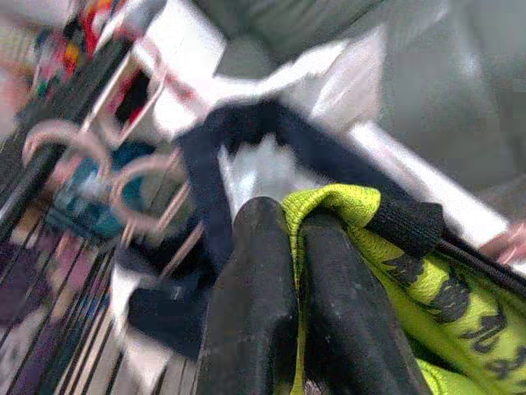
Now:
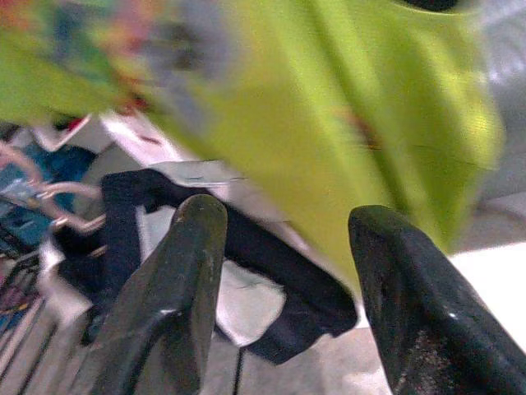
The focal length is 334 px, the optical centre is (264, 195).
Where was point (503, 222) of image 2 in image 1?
out of view
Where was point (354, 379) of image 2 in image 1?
hidden
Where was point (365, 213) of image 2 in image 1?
on the gripper
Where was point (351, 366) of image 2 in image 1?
hidden
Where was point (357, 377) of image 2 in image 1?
hidden
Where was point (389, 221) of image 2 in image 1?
on the gripper
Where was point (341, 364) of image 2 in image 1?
hidden
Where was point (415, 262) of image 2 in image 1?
on the gripper
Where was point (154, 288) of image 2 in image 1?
on the gripper
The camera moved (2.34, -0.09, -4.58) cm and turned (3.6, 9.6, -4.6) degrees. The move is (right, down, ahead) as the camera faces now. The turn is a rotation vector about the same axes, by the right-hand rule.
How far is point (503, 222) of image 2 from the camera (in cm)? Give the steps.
Match in image 1: out of view, so can't triangulate
Depth by eye ≈ 81.4 cm
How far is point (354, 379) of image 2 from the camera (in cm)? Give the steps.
Match in image 1: hidden, so can't triangulate
Depth by eye ≈ 76.2 cm
